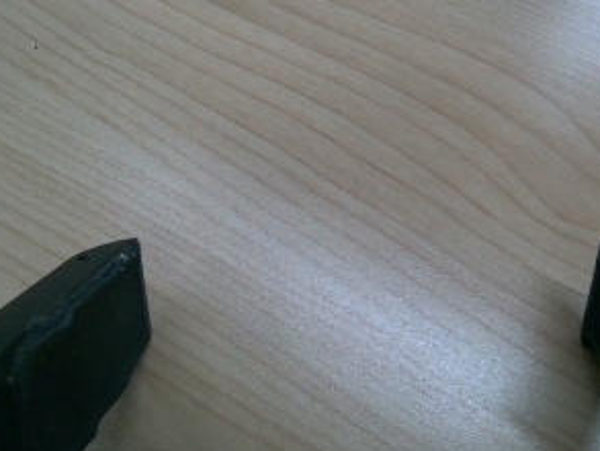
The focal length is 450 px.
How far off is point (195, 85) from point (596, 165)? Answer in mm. Roughly 113 mm
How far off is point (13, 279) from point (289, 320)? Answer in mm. Roughly 66 mm
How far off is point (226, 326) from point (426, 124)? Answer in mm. Roughly 75 mm
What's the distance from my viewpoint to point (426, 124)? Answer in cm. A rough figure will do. Roughly 12 cm
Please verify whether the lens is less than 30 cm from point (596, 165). Yep
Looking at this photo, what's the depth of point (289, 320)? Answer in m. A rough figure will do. Roughly 0.10 m
